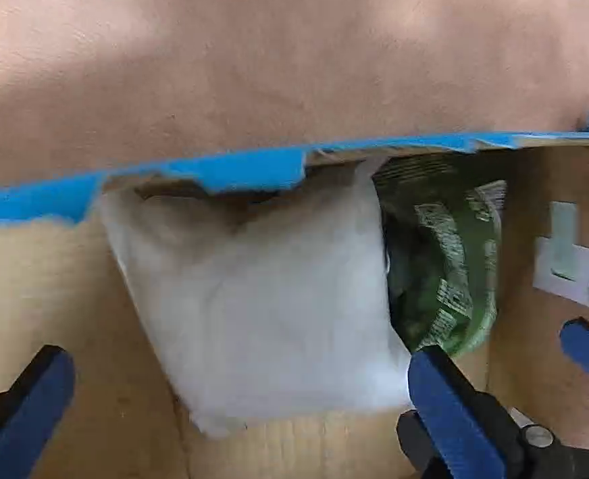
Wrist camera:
Query: Estimate, in the real 3D scene, the distance from pixel column 4, row 465 to pixel column 500, row 435. I need it in centimetres.
Result: About 10.3 centimetres
Query: Estimate, in the real 3D scene, the distance from pixel column 7, row 371 to pixel column 496, row 431. I need it in centimetres.
Result: About 21.2 centimetres
Query: Estimate, in the real 3D scene, the distance from pixel column 41, row 401 to pixel column 510, row 440. I need it in centimetres.
Result: About 10.6 centimetres
Query: How far away does pixel column 500, row 435 sit from the point where this was shot (centimetres)?
Result: About 7.3 centimetres
Query: How much depth separates pixel column 41, row 401 from pixel column 7, row 371 (centimetres)?
Result: About 8.6 centimetres
Query: I need to know if pixel column 510, row 432 is closer than 5.5 centimetres to the camera. (Y/N)
Result: N
Query: Tell me how far into the scene pixel column 496, row 431 sits, measured from the camera. I need it in centimetres.
Result: About 7.4 centimetres
